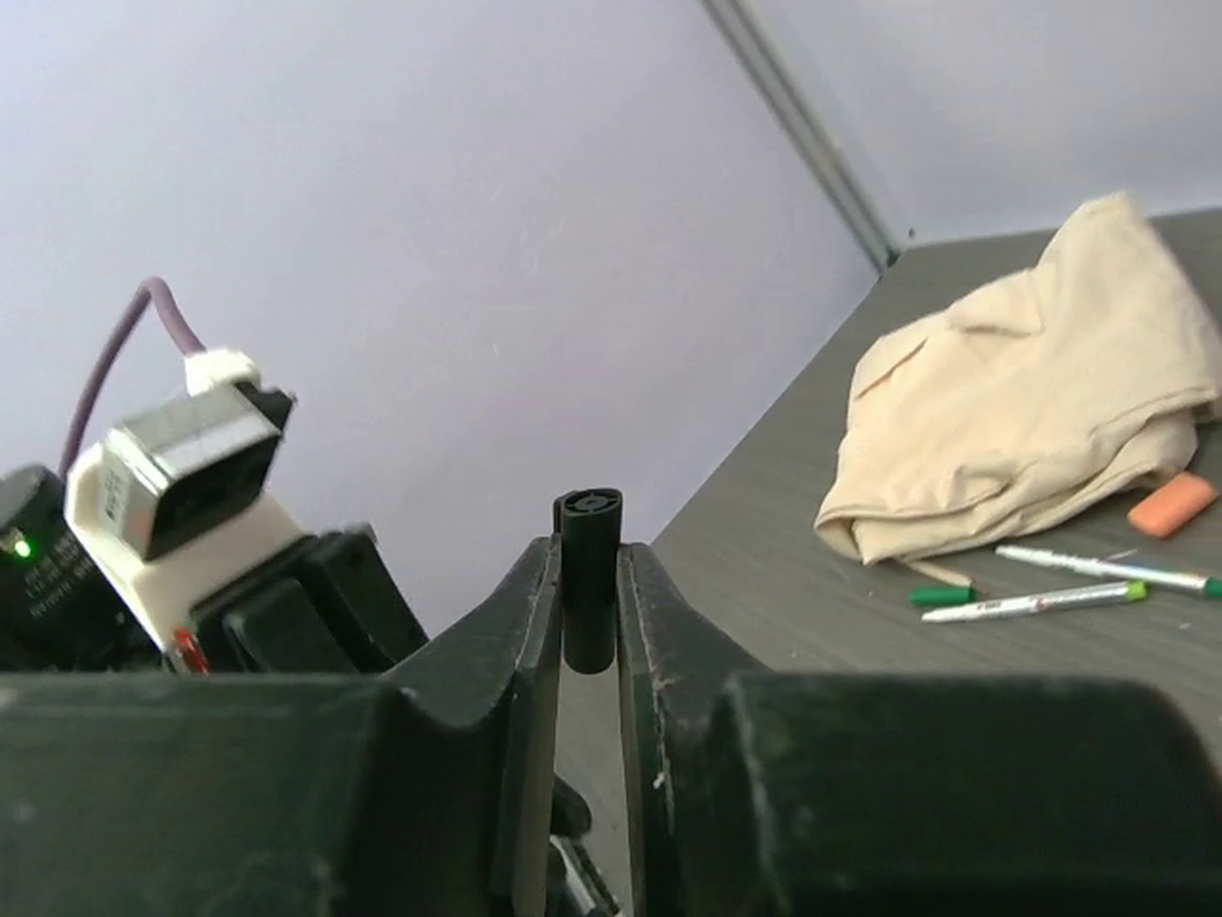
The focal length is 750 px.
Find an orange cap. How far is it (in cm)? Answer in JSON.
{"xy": [1169, 503], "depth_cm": 43.1}
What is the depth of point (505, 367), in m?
0.790
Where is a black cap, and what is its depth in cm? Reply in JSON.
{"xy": [589, 512], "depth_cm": 13.8}
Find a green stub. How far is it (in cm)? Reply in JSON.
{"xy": [940, 595], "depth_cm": 50.5}
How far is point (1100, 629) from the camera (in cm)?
42.4
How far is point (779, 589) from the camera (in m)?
0.630
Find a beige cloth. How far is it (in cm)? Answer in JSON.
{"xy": [1032, 411], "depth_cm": 51.9}
